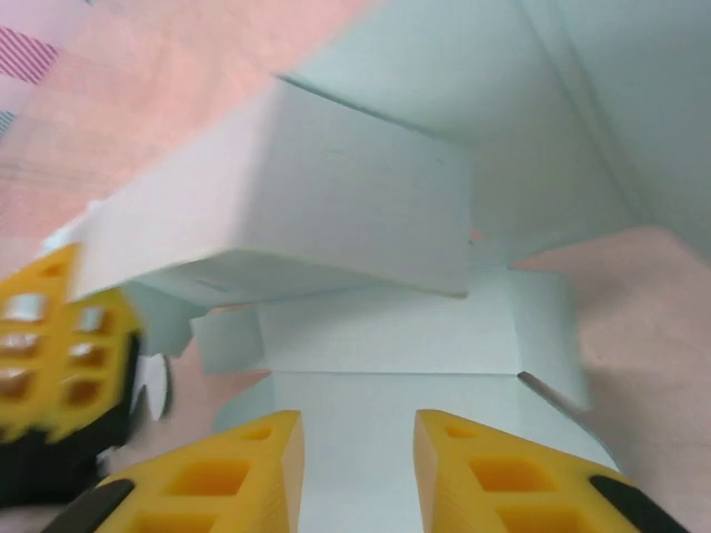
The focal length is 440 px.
depth check: point x=428, y=130 vs point x=461, y=386, which is farther
Return JSON.
=> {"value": "point x=461, y=386"}
Point x=428, y=130 to the box seen at x=389, y=334, how far? Answer in mm. Return JSON.
=> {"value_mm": 118}
Tell me the distance from the camera to point x=147, y=513. Answer in mm. Return JSON.
=> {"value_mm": 57}
Point x=507, y=267 is how far from the camera? Answer in mm. Return JSON.
=> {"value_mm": 166}
Where along the depth axis is the box seen at x=389, y=334, counting from the camera? Answer in mm. Return JSON.
=> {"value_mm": 197}
